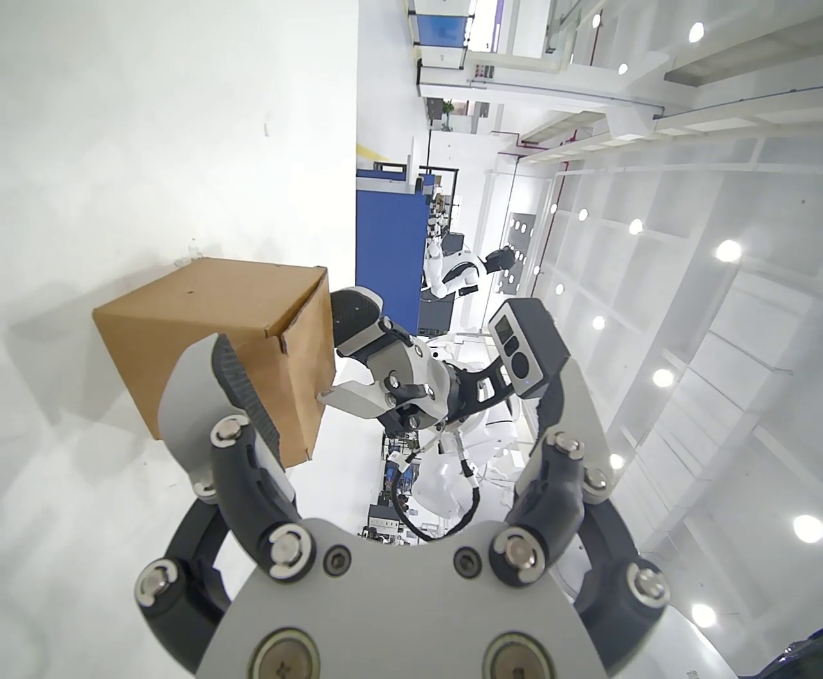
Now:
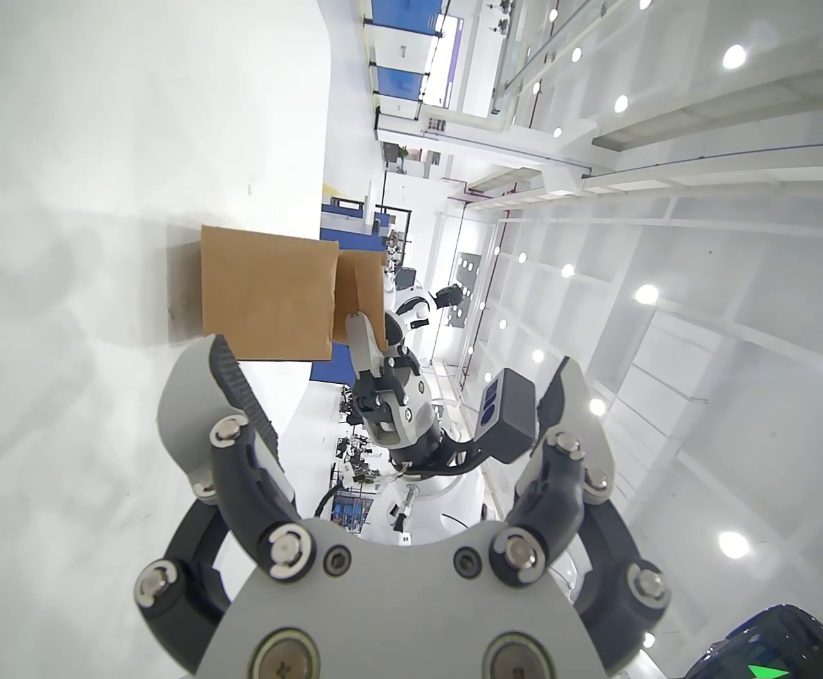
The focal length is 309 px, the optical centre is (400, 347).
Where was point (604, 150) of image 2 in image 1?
[678, 86]
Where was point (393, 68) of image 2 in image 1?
[434, 14]
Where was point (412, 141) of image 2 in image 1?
[457, 93]
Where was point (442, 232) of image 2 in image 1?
[492, 191]
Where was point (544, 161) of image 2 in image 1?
[609, 102]
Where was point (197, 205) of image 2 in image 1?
[204, 141]
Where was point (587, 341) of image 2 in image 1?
[657, 305]
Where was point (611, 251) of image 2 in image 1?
[688, 201]
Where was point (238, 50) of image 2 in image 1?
out of view
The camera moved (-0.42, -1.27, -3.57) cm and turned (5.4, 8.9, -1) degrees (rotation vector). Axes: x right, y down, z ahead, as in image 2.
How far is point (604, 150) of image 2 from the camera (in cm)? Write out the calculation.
In image 1: (678, 86)
Lens distortion: too large to triangulate
Depth ≈ 491.3 cm
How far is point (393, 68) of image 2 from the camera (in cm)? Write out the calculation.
In image 1: (434, 14)
Lens distortion: too large to triangulate
Depth ≈ 434.2 cm
